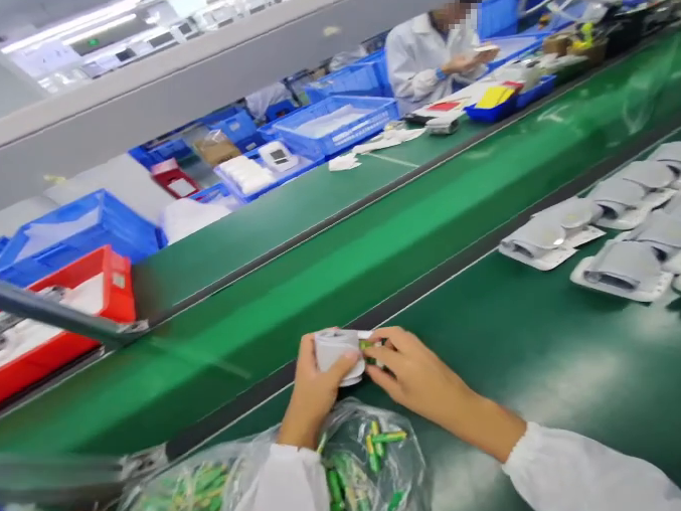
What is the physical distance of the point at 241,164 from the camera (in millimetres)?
1583

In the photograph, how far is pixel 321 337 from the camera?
1.444ft

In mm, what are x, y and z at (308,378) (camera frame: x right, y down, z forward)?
(-41, 209, 425)

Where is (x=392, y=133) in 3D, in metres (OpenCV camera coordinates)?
(0.180, -0.554, 1.049)

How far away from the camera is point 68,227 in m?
1.465

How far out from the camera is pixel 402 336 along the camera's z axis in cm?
40.8

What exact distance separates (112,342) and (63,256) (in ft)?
2.130

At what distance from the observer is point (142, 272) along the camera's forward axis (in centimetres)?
93.6

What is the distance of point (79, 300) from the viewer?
955 millimetres

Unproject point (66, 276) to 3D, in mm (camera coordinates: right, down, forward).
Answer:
(-896, 87, 1053)

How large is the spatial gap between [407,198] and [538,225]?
343mm

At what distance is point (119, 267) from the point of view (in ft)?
3.145

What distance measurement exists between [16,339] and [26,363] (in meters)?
0.327

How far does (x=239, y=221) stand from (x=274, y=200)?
0.155 m

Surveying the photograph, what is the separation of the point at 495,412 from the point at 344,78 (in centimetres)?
293.6

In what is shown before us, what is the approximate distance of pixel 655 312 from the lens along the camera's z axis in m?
0.423

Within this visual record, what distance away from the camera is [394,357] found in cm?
38.5

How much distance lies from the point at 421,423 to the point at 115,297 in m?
0.779
